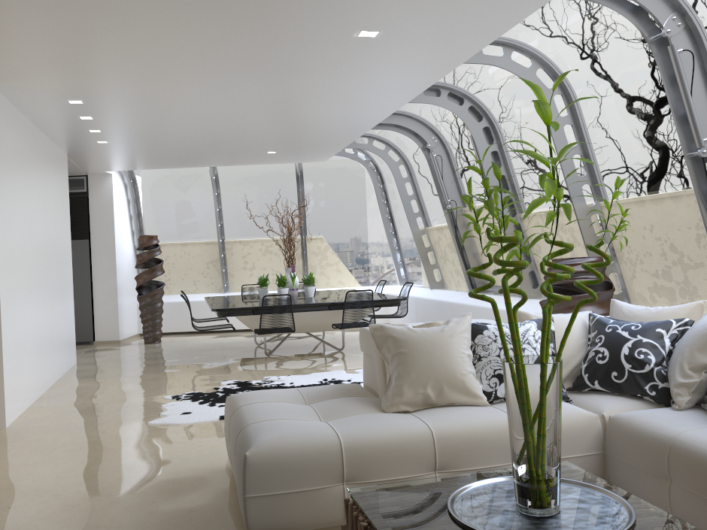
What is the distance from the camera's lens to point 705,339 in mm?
3372

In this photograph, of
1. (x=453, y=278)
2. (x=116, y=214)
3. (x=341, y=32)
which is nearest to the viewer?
(x=341, y=32)

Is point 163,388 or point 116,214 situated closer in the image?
point 163,388

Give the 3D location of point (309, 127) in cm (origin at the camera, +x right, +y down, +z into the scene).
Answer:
(-53, -166, 804)

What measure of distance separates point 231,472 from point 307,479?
1.29 m

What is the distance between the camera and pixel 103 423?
5.61 metres

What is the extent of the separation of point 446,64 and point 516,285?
3603 millimetres

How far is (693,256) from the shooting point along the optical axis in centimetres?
544

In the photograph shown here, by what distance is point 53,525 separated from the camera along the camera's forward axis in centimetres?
343

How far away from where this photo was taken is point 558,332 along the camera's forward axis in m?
4.02

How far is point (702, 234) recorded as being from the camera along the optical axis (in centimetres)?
526

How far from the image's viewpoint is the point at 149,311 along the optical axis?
11012mm

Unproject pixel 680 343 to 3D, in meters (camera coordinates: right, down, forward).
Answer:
(1.73, 0.42, 3.56)

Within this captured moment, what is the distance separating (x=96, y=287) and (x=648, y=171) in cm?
899

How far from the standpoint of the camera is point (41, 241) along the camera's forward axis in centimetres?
732

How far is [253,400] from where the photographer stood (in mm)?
3991

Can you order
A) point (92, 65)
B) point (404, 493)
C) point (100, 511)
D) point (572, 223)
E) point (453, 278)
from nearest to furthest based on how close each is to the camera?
point (404, 493) < point (100, 511) < point (92, 65) < point (572, 223) < point (453, 278)

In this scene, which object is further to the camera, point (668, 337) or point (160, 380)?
point (160, 380)

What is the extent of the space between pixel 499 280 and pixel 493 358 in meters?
5.32

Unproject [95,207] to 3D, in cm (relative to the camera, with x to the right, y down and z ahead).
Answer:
(-440, -98, 1132)

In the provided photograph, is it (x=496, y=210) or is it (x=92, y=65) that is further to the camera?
(x=92, y=65)

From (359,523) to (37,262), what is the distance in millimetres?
5855

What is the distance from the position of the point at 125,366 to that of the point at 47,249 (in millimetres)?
1966
